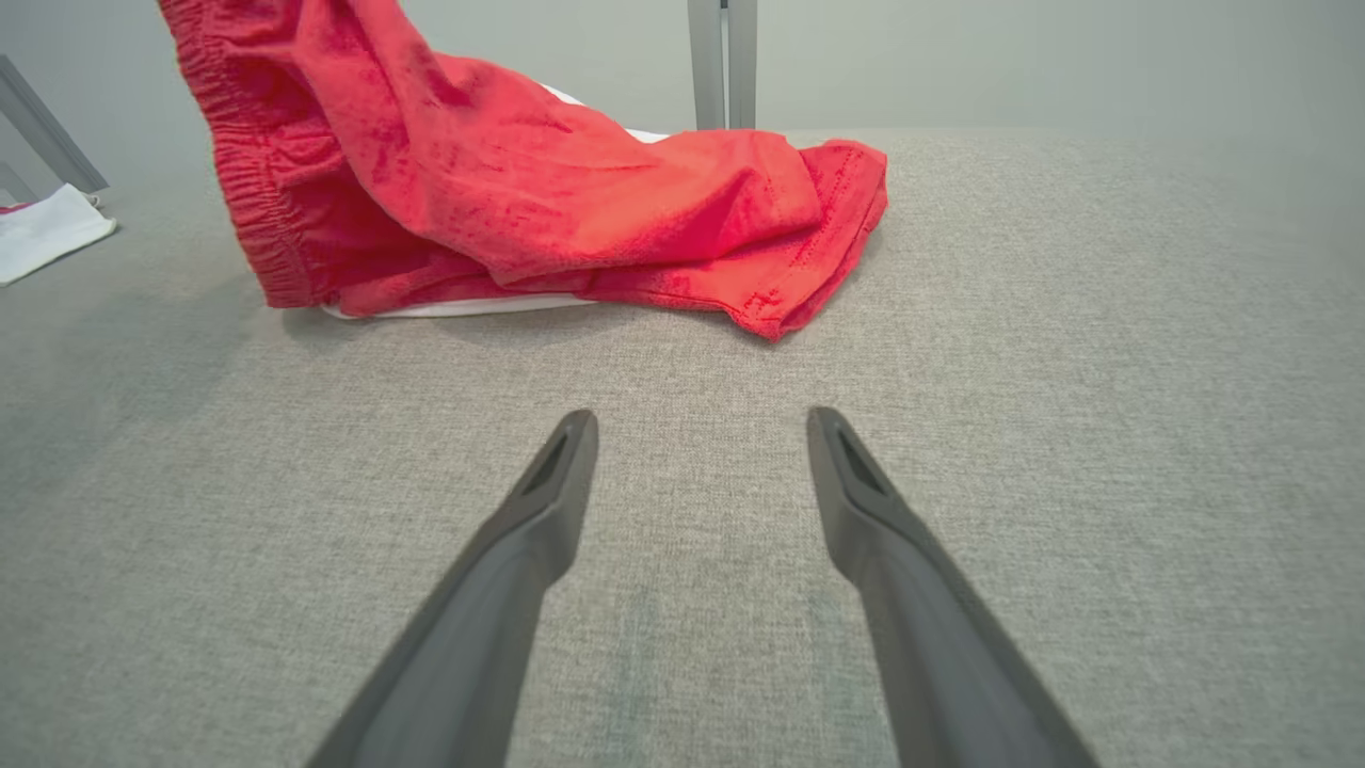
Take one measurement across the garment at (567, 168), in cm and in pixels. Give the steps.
Actual size ~ 26.3 cm
Opposite edges: (212, 151), (886, 185)
Size in pixels = sqrt((886 - 212)**2 + (185 - 151)**2) = 675 px
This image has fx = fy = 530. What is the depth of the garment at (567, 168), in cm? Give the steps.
Distance = focal length * actual size / size in pixels = 530 * 26.3 / 675 = 20.7 cm
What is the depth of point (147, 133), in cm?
73.9
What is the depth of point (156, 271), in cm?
28.9
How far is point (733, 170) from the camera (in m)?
0.215
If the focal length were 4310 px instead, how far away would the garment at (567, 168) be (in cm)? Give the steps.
Distance = focal length * actual size / size in pixels = 4310 * 26.3 / 675 = 167.9 cm
